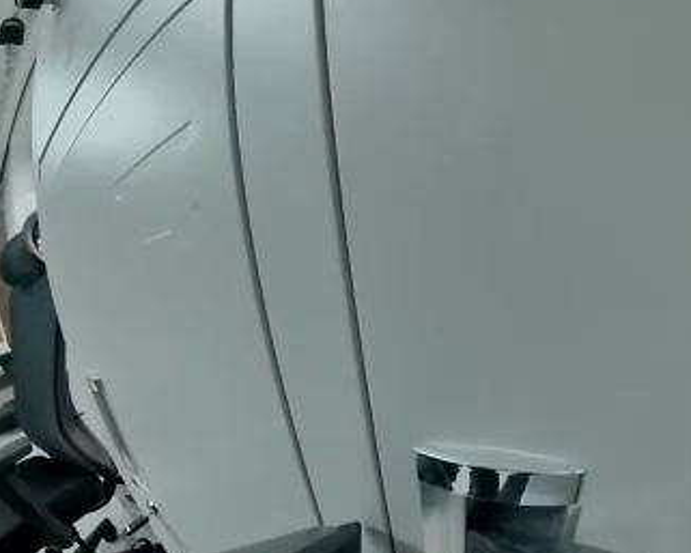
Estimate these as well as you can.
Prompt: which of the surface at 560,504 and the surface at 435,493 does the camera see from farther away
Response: The surface at 435,493

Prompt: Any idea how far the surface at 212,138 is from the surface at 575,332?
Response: 10.5 cm

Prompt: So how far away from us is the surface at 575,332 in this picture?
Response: 4.8 cm

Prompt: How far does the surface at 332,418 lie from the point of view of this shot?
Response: 8.6 cm

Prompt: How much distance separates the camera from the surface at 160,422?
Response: 15.8 cm

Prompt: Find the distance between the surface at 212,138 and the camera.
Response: 9.6 cm

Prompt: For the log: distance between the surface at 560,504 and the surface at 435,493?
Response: 3.9 cm

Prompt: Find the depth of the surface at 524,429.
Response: 5.6 cm

